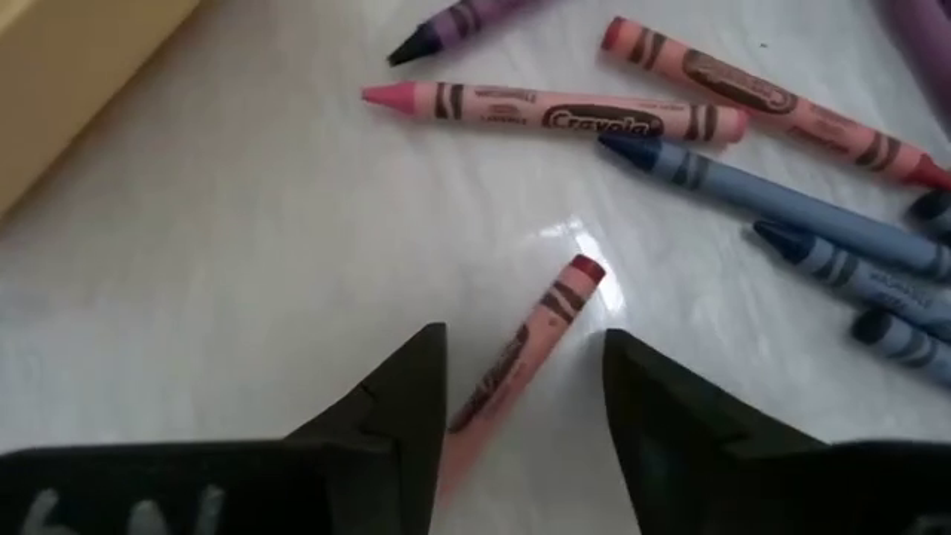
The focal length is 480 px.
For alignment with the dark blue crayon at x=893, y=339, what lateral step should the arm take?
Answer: About 0.081 metres right.
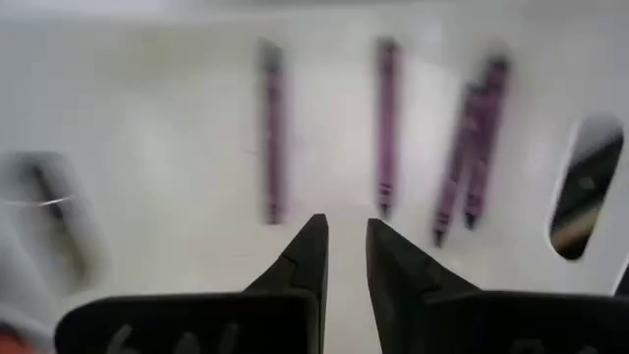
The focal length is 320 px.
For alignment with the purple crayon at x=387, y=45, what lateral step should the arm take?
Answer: About 0.020 metres right.
